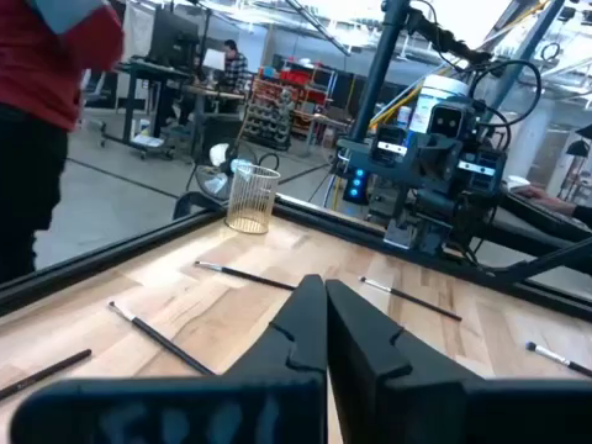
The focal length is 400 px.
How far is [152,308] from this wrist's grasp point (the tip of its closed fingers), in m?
0.279

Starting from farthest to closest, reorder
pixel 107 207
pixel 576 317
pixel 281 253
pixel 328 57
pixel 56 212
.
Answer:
pixel 328 57, pixel 107 207, pixel 56 212, pixel 576 317, pixel 281 253

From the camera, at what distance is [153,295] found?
363mm

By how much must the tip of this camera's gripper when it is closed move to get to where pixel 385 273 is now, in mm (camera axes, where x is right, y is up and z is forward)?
(107, -46, 409)

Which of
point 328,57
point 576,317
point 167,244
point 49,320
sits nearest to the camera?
point 49,320

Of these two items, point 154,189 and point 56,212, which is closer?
point 56,212

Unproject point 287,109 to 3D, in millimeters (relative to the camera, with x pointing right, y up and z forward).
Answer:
(-78, 1080, 3837)

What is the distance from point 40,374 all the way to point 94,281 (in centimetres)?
11.5

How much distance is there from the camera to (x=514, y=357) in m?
0.414

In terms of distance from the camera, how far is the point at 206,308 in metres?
0.365

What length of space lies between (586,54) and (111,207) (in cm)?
406.9

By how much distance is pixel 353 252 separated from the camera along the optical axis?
551mm

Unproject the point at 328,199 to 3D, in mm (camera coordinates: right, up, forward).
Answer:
(61, 43, 751)

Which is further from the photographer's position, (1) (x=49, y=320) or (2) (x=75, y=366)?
(1) (x=49, y=320)

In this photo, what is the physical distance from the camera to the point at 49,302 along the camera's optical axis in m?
0.322

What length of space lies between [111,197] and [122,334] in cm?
225.9

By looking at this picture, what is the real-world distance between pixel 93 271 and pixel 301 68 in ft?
12.661

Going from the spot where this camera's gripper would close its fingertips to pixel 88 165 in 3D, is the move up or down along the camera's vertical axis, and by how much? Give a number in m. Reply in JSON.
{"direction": "up", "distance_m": 0.407}

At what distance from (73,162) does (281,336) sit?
3.057 meters

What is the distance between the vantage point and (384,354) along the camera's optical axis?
0.066 metres

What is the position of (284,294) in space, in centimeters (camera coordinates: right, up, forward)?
(-1.2, -7.5, 41.8)

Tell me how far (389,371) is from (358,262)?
0.472m

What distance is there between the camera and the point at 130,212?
223.3 centimetres

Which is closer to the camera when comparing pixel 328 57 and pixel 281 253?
pixel 281 253

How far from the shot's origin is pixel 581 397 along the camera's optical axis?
3.7 cm

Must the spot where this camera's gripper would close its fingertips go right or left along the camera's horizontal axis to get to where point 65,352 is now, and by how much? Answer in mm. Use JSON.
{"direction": "left", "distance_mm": 174}

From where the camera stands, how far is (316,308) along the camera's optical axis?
84 mm
